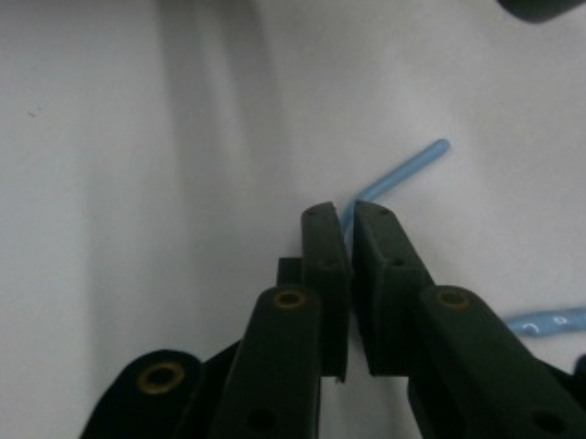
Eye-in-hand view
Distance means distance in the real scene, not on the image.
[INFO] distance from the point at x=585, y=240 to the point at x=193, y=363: 106 mm
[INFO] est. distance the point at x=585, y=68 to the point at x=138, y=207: 145 mm
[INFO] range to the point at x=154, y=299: 114 mm
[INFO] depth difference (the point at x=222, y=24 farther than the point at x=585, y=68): 21 mm
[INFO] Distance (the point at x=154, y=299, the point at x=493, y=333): 88 mm
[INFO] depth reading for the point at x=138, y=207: 123 mm
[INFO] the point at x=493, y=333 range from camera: 59 mm
